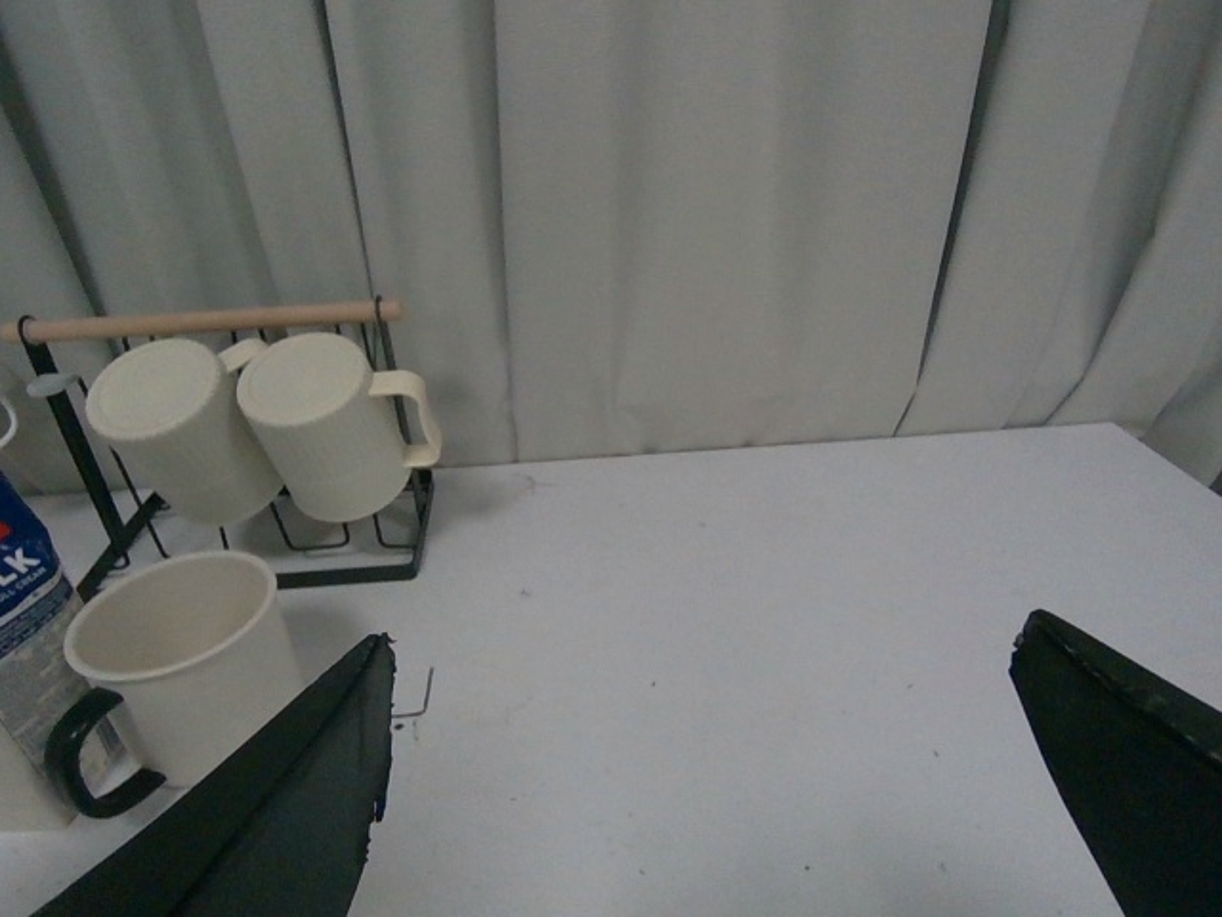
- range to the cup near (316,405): 43 centimetres.
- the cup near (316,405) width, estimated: 10 centimetres.
